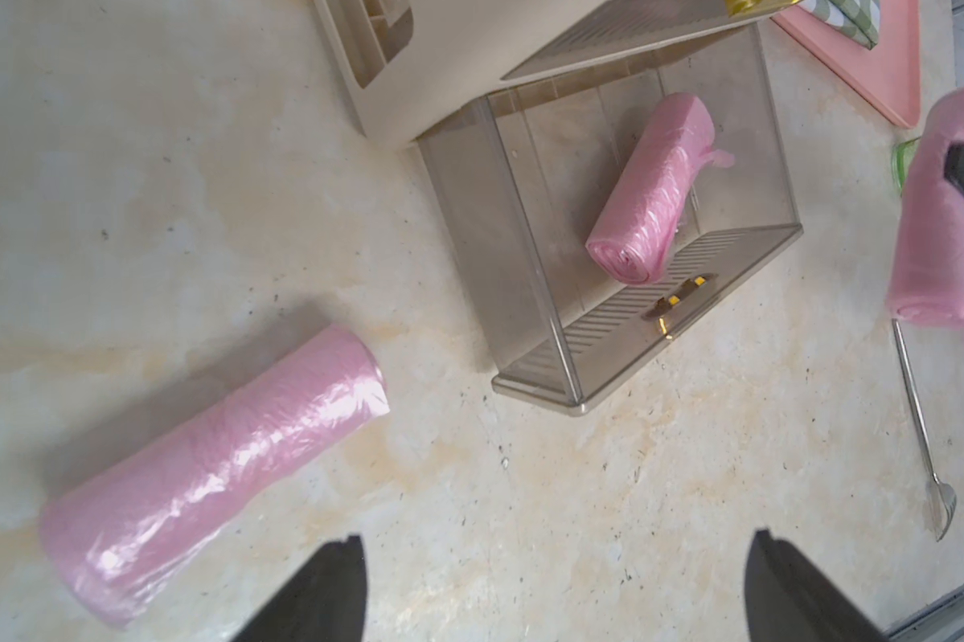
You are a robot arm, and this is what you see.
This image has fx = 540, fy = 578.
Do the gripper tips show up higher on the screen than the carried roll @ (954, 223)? no
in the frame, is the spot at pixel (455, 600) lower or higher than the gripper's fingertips lower
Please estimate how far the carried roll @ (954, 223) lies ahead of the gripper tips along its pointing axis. about 125 millimeters
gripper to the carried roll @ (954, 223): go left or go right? right
